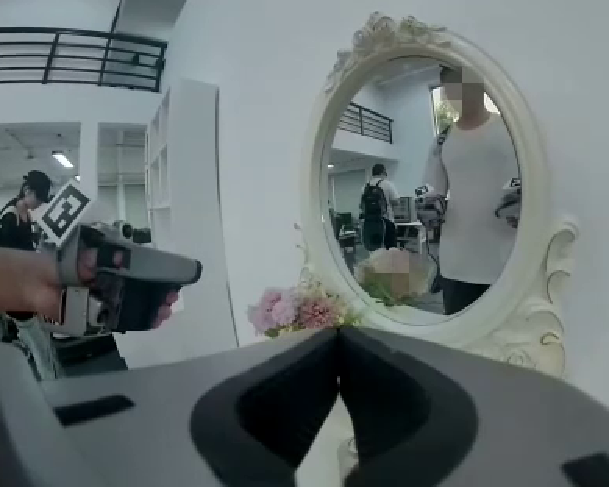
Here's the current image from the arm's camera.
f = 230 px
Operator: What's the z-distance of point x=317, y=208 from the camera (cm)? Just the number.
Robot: 59.2
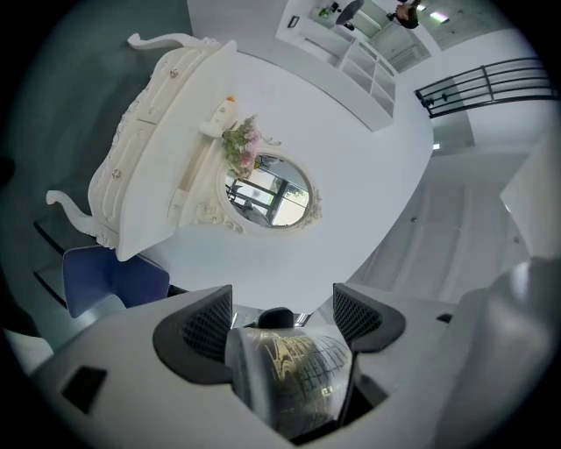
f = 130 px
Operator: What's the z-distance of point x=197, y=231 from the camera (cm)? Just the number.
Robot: 71.4
